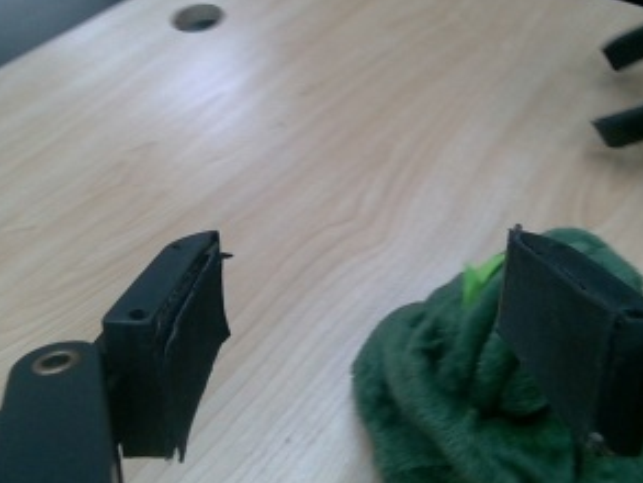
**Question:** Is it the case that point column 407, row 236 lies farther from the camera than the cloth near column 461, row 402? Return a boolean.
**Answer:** true

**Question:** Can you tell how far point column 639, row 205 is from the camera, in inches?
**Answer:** 12 in

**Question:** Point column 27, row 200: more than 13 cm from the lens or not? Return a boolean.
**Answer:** true

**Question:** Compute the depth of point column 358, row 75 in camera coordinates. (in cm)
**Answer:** 38 cm

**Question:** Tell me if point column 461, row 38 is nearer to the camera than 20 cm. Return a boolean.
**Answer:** false

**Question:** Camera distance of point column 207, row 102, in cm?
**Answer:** 37 cm

